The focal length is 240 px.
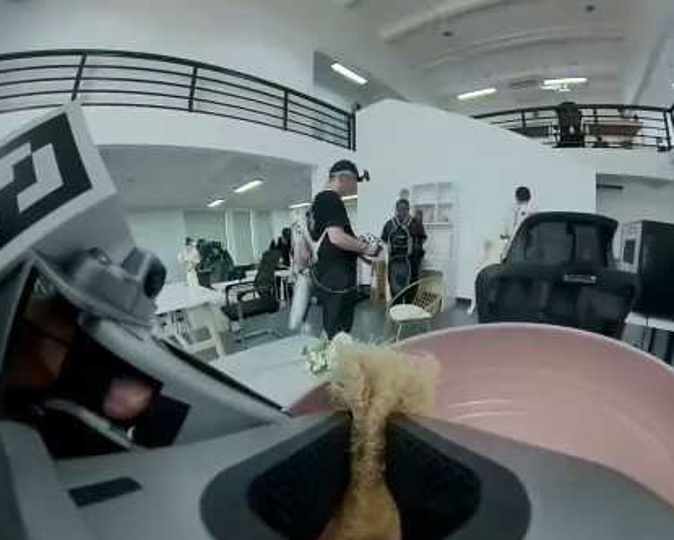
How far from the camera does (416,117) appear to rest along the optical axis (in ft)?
11.67

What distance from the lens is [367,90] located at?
508.5 cm

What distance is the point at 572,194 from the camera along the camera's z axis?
2218 mm

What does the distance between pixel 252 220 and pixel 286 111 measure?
110.52 inches

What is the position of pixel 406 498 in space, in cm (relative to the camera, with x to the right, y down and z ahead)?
(2.7, 9.6, 7.5)

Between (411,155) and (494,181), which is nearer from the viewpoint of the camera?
(494,181)

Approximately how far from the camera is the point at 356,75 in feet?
15.29

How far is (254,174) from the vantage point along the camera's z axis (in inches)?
169.26

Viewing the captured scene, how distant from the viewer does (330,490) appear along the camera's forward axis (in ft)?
0.26

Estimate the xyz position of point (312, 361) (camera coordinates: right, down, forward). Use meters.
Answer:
(-0.069, 0.244, 0.629)

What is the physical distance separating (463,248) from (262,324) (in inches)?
120.12

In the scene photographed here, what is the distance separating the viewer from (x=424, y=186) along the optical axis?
3614 millimetres

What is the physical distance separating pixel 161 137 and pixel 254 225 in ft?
10.79

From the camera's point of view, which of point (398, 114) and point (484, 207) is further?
point (398, 114)

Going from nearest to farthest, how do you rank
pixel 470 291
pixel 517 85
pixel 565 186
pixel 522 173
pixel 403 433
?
pixel 403 433, pixel 565 186, pixel 522 173, pixel 470 291, pixel 517 85

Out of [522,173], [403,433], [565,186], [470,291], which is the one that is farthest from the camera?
[470,291]

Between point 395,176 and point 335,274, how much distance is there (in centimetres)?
303.7

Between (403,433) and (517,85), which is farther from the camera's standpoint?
(517,85)

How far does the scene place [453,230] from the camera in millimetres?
3382

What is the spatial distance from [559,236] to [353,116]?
5.06 meters

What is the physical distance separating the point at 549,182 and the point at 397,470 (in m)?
3.76

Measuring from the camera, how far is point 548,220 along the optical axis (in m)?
0.49

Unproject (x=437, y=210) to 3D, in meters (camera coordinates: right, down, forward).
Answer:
(1.524, -0.936, 3.524)
